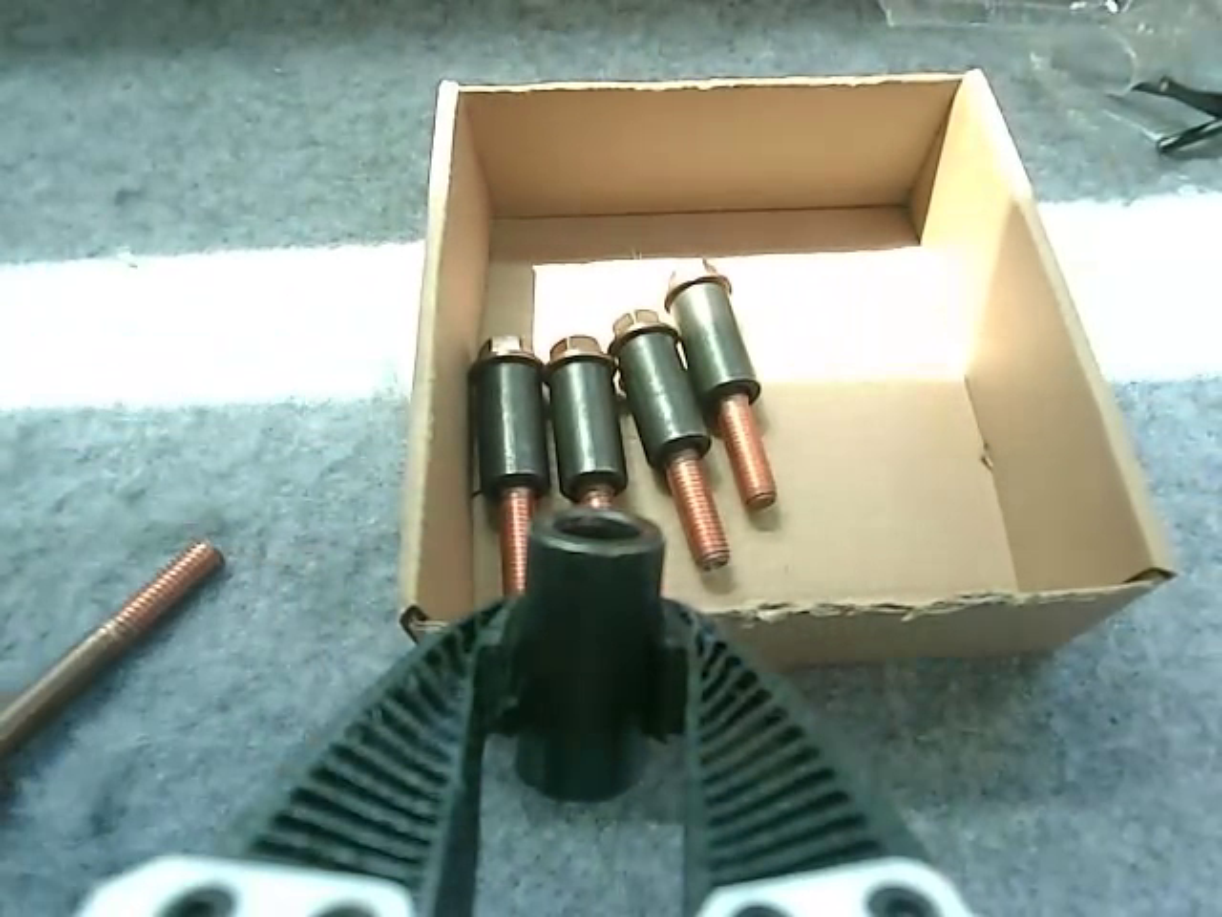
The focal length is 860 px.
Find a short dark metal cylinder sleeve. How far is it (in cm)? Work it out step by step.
Location: (655, 383)
Endpoints: (627, 396), (686, 378)
Size in the image = sqrt((686 - 627)**2 + (396 - 378)**2) = 62 px
Real size ~ 1.6 cm
Depth = focal length * real size / size in the image = 860 * 1.6 / 62 = 22.2 cm
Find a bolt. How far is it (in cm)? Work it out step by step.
Location: (718, 367)
Endpoints: (696, 397), (754, 377)
Size in the image = sqrt((754 - 696)**2 + (397 - 377)**2) = 61 px
Real size ~ 1.6 cm
Depth = focal length * real size / size in the image = 860 * 1.6 / 61 = 22.6 cm
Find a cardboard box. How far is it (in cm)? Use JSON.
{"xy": [965, 514], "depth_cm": 22.9}
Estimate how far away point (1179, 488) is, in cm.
23.6
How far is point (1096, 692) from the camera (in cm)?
20.7
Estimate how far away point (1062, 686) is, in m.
0.208
